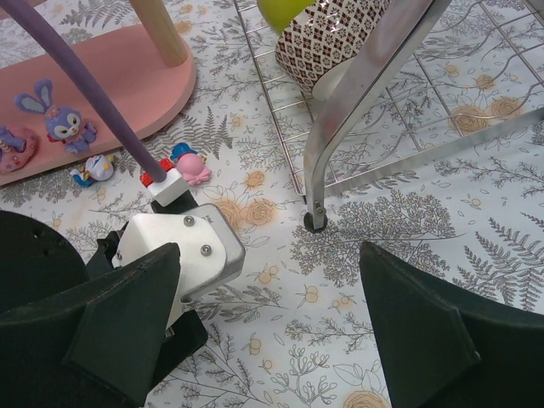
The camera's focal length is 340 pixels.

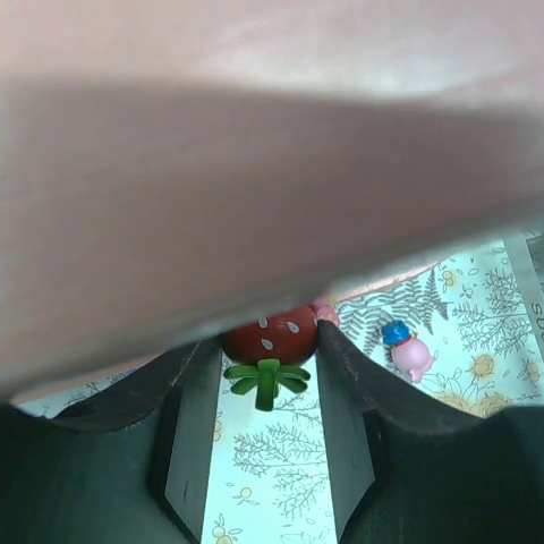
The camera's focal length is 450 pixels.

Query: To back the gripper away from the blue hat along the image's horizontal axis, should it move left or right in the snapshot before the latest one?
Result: right
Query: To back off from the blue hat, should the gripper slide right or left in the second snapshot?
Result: left
